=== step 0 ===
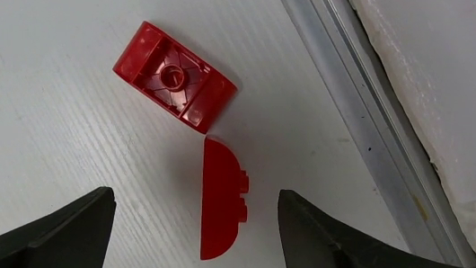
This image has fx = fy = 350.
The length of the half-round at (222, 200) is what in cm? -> about 5.6 cm
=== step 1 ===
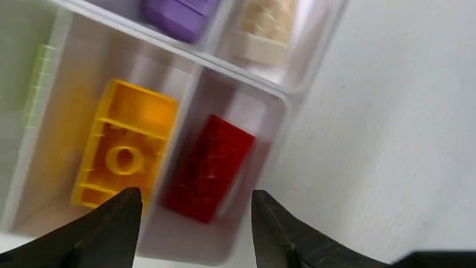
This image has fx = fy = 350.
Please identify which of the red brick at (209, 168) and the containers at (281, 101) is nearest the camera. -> the containers
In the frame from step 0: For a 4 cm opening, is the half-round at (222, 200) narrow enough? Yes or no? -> yes
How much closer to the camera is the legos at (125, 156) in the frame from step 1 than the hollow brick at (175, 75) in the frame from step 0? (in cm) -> 2.5 cm
